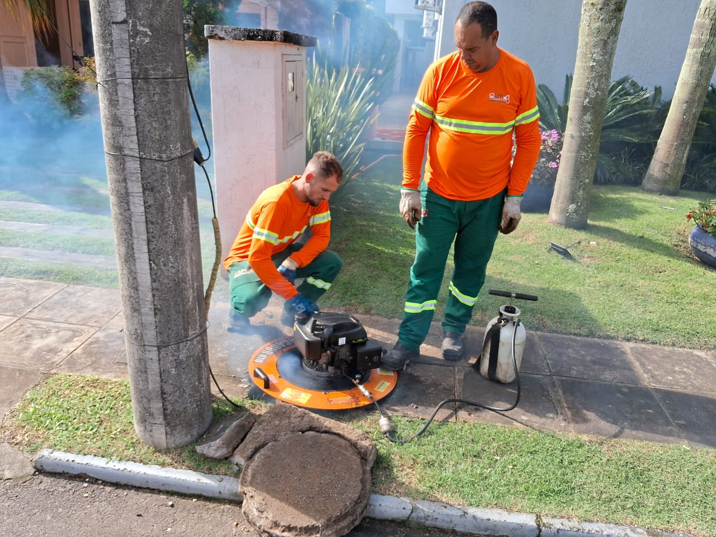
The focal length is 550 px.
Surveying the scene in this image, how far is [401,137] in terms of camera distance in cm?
1355

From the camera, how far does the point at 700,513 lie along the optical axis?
260 cm

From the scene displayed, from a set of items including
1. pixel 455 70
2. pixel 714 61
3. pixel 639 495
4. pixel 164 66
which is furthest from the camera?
pixel 714 61

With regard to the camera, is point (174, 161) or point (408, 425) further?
point (408, 425)

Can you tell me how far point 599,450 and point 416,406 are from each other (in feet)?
3.34

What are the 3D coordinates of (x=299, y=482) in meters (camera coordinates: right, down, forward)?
(-0.27, 0.97, 2.50)

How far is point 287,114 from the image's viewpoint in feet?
15.5

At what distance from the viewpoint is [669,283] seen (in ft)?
17.7

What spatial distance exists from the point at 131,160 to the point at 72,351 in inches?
71.8

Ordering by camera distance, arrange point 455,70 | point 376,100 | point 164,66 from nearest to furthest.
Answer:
1. point 164,66
2. point 455,70
3. point 376,100

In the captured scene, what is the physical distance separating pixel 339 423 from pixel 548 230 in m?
4.67

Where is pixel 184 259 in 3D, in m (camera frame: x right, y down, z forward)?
(-0.80, -0.04, 2.55)

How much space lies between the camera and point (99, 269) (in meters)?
4.80

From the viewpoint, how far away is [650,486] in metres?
2.74

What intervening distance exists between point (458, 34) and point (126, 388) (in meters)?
2.77

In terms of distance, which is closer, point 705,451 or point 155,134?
point 155,134

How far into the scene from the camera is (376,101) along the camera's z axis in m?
12.0

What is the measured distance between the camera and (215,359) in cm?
361

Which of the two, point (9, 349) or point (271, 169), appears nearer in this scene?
point (9, 349)

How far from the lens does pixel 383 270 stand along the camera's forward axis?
525cm

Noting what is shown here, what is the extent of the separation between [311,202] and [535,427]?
1954mm

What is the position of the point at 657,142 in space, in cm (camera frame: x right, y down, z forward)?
(491, -207, 902)

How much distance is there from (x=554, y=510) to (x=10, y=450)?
2.66 m
